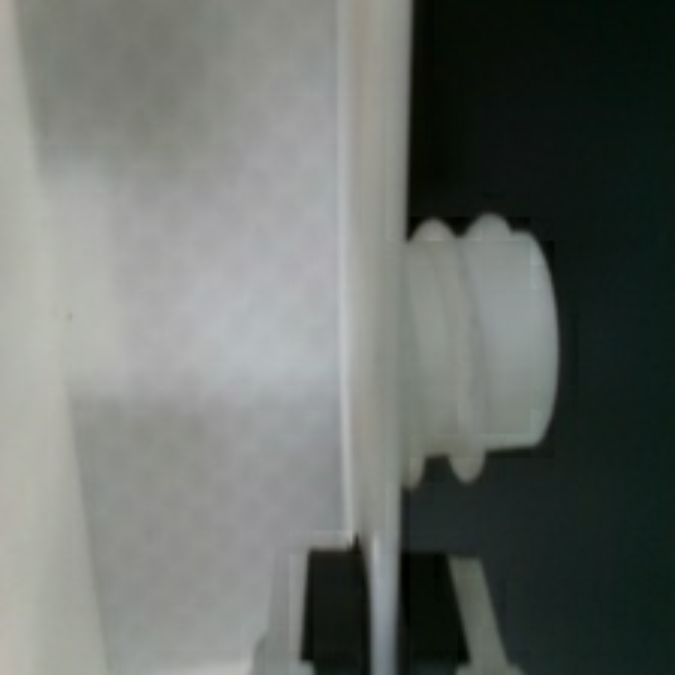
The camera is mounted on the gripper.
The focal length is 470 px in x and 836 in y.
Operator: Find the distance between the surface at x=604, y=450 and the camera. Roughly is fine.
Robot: I'd say 13 centimetres.
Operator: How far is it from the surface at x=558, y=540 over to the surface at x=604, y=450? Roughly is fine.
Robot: I get 2 centimetres.
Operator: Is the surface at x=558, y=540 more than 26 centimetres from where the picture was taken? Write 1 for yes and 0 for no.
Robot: 0
